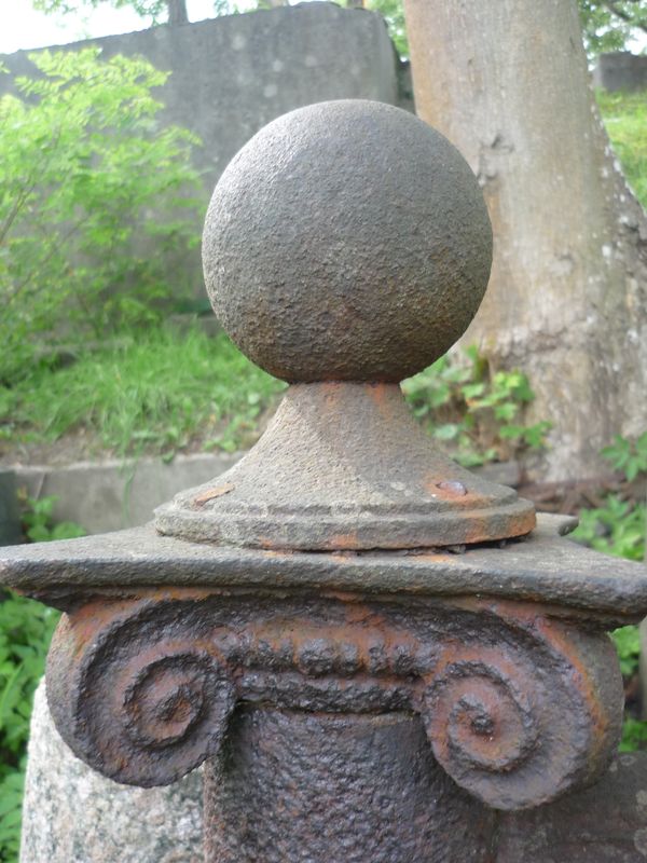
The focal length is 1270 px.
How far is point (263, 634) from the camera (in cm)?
47.5
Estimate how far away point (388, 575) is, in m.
0.45
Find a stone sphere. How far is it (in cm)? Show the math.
Location: (347, 244)
Opposite edges: (218, 315), (472, 175)
Span in the image = sqrt((472 - 218)**2 + (315 - 175)**2) = 290 px
Real span ~ 11.2 cm
Depth = focal length * real span / span in the image = 1270 * 11.2 / 290 = 49.0 cm
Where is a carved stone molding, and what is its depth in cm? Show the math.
Location: (336, 662)
Opposite edges: (52, 667), (621, 697)
Span in the image = sqrt((621 - 52)**2 + (697 - 667)**2) = 570 px
Real span ~ 21.1 cm
Depth = focal length * real span / span in the image = 1270 * 21.1 / 570 = 47.0 cm
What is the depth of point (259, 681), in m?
0.48
